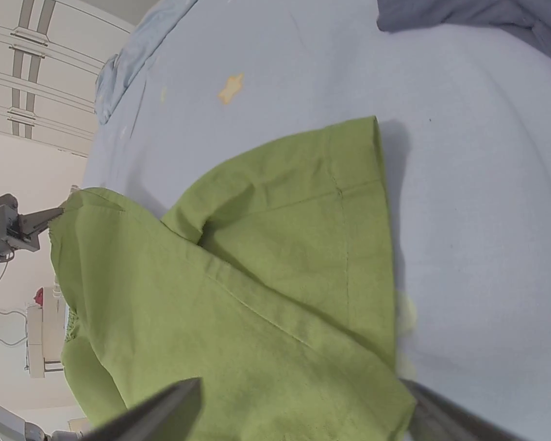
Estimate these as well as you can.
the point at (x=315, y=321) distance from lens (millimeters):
102
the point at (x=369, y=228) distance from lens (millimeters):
98
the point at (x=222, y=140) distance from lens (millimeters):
206
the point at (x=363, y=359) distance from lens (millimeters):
84
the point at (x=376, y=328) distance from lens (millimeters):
86
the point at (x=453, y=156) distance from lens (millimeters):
87
